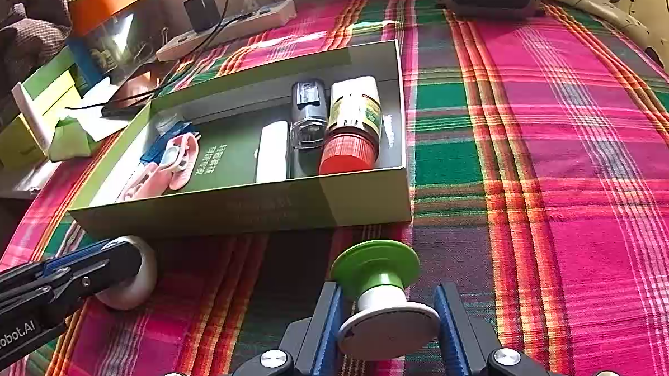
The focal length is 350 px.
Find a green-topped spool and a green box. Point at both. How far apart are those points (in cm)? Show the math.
Green-topped spool: at (389, 326), depth: about 9.7 cm
Green box: at (376, 195), depth: about 15.3 cm
Offset in the image plane: about 4.0 cm
Depth offset = 15.3 - 9.7 = 5.6 cm
Straight-line distance = sqrt(offset in the image plane^2 + depth offset^2) = sqrt(4.0^2 + 5.6^2) = 6.9 cm
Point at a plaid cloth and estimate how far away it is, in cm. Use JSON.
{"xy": [588, 213], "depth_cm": 15.3}
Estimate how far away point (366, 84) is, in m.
0.221
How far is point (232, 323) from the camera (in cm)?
14.3
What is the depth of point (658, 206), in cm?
14.6
